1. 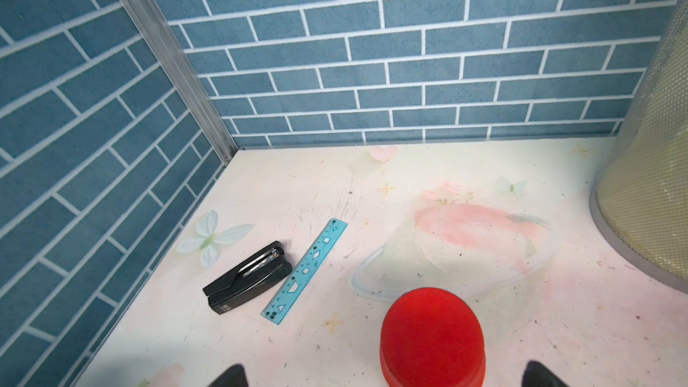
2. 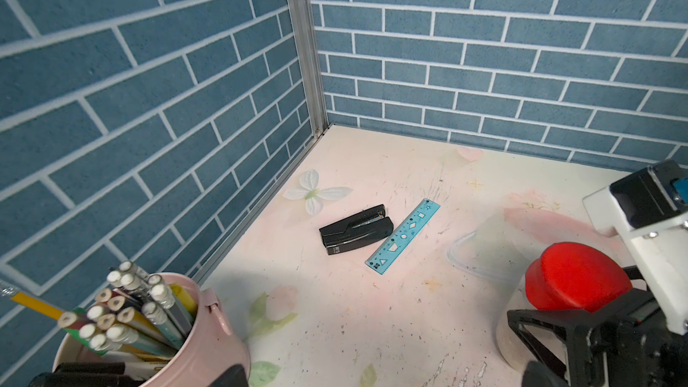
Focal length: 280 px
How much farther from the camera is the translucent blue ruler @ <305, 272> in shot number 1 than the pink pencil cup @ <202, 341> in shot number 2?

5.9 inches.

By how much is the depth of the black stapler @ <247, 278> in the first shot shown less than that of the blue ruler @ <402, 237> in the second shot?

2.6 inches.

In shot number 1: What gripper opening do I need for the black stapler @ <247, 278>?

1.8 inches.

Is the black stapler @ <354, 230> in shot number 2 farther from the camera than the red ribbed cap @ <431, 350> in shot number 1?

Yes.

